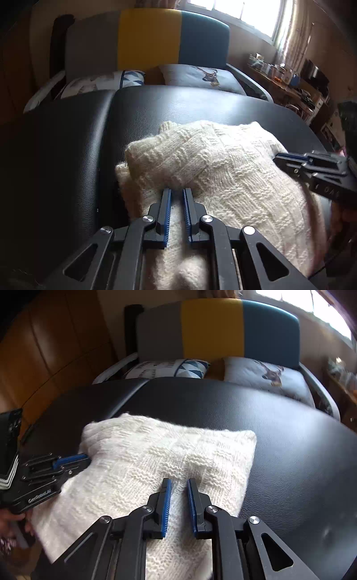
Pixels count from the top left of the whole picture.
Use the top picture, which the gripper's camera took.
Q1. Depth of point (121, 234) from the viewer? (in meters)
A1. Maybe 0.069 m.

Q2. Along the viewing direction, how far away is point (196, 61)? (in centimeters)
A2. It's roughly 81.3 cm from the lens.

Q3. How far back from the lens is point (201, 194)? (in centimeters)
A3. Depth: 12.5 cm.

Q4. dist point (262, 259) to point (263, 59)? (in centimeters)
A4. That's roughly 192.4 cm.

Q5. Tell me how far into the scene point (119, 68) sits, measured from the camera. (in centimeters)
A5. Around 71.1 cm.

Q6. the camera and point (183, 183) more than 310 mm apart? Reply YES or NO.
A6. NO.

